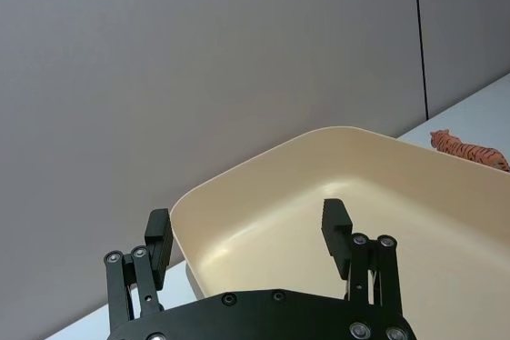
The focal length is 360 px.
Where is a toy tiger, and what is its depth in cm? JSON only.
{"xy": [445, 143], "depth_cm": 40.3}
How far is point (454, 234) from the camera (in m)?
0.330
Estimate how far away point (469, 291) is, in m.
0.283
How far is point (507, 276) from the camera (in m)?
0.285
